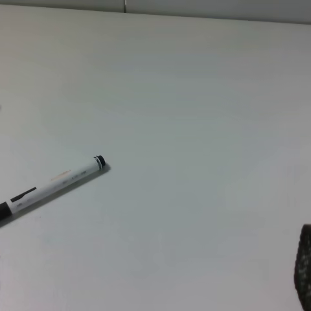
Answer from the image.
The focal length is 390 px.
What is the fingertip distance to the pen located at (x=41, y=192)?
30.9 cm from the fingertips.
